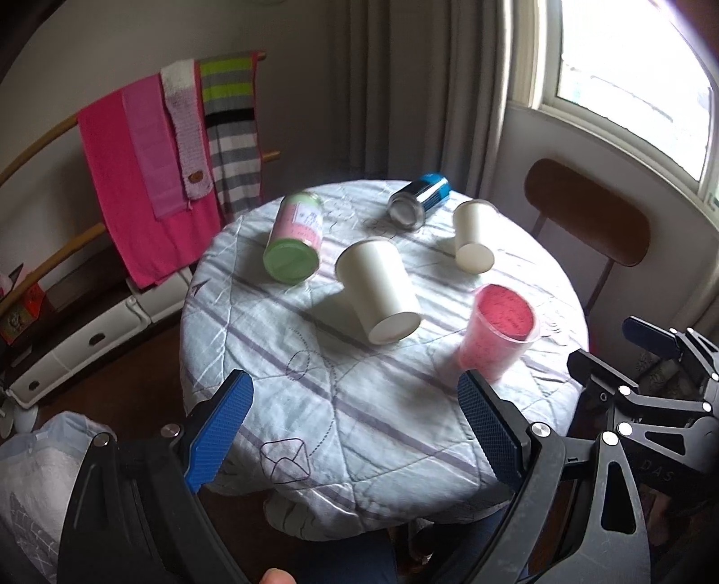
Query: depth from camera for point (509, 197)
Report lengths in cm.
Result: 82.9cm
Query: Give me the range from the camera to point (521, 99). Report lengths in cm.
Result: 60.3cm
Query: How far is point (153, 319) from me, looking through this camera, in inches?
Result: 40.4in
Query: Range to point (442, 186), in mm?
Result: 414mm
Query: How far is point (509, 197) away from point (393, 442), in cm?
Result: 94.8cm
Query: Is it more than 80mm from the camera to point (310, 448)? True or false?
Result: true
